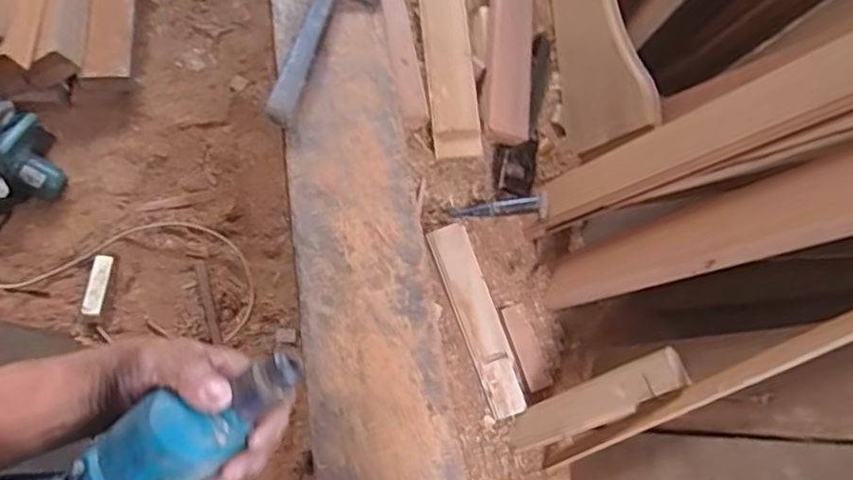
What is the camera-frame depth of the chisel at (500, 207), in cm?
116.0
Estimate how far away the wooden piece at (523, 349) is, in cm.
116.4
